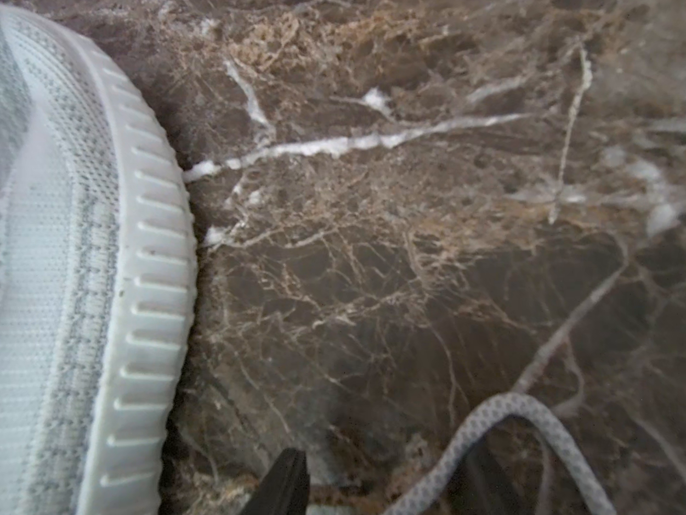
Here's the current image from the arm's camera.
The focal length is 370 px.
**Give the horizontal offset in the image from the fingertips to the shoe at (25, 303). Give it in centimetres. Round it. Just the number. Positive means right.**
-9

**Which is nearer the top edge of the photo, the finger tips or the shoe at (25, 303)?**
the shoe at (25, 303)

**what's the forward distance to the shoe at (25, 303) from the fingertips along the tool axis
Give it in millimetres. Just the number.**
20

